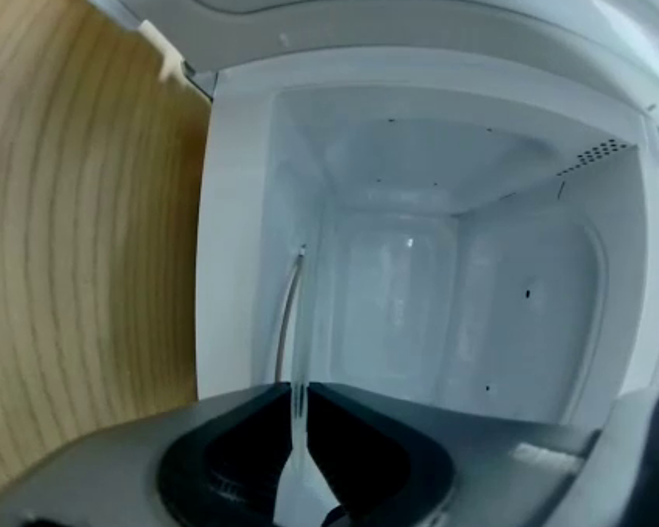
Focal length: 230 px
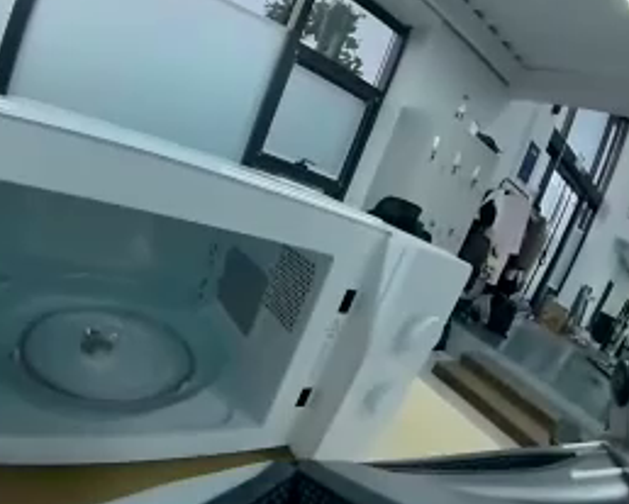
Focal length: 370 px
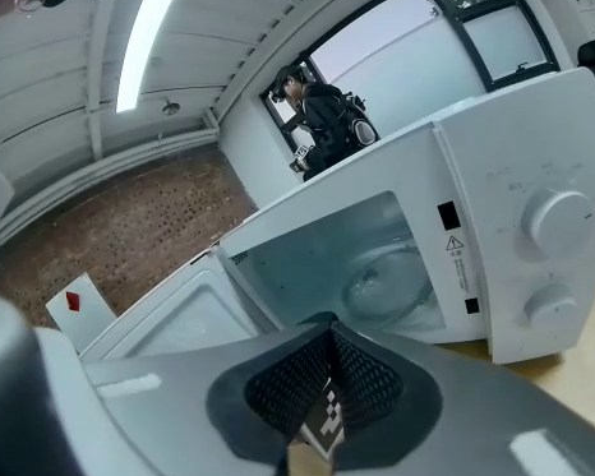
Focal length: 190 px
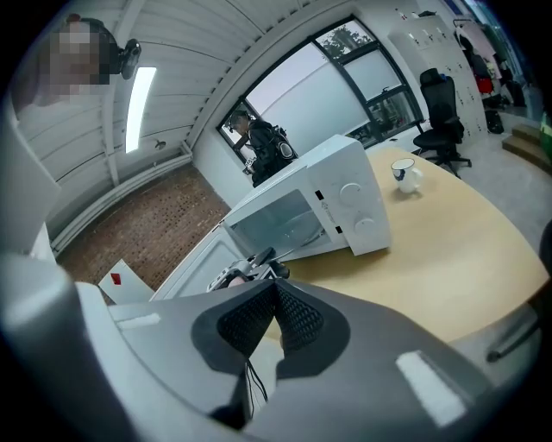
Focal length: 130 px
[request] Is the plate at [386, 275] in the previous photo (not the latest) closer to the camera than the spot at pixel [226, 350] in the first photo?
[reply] nope
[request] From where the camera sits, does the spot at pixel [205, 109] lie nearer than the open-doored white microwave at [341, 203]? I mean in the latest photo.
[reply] nope
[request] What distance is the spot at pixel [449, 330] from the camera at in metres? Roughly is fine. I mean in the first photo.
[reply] around 0.30 m
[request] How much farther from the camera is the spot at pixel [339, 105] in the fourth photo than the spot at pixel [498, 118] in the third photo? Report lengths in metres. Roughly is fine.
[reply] 1.68 m
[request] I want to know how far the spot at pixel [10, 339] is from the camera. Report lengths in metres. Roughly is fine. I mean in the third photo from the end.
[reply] around 0.27 m
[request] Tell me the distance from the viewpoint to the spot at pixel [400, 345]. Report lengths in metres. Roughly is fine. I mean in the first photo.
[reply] around 0.33 m
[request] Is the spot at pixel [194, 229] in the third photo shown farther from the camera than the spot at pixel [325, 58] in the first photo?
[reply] yep
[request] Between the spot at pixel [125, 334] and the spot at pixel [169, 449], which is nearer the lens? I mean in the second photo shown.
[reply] the spot at pixel [169, 449]
